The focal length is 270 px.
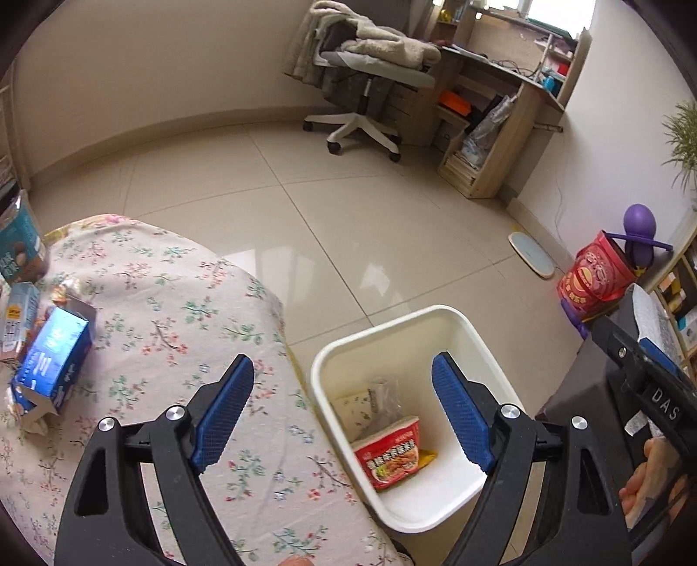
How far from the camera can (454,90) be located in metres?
1.235

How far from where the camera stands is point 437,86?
118.8 cm

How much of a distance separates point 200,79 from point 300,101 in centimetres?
61.8

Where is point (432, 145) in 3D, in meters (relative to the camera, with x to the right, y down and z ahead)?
(0.613, -0.982, 1.581)

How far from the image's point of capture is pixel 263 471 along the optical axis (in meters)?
0.182

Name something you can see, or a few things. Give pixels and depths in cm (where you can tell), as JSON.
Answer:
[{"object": "white bin", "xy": [331, 353], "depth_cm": 26.9}, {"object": "blue carton", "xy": [52, 362]}]

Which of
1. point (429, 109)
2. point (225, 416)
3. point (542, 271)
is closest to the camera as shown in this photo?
point (225, 416)

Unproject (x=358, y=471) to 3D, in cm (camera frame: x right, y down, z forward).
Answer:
(1.4, 16.1, 19.7)

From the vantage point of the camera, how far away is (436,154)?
1512 millimetres

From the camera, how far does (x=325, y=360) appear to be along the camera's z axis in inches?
10.36

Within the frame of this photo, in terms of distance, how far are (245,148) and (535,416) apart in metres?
1.482

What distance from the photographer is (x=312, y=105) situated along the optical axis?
1.364 m

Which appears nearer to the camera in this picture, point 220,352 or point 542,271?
point 220,352

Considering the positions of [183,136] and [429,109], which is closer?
[183,136]

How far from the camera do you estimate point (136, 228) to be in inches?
12.85

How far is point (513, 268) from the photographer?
91.7 centimetres

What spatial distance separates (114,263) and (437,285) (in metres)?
0.763

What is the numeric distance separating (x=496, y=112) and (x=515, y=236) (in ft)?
1.925
